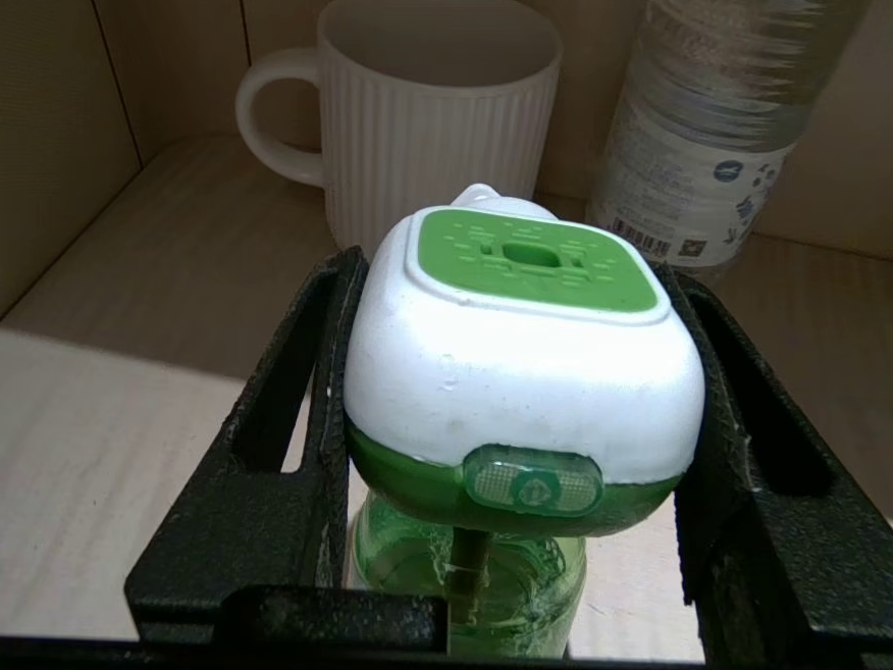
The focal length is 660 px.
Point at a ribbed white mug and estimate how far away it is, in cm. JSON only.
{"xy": [431, 64], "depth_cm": 30.3}
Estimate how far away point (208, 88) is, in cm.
35.8
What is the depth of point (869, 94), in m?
0.297
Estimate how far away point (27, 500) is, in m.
0.214
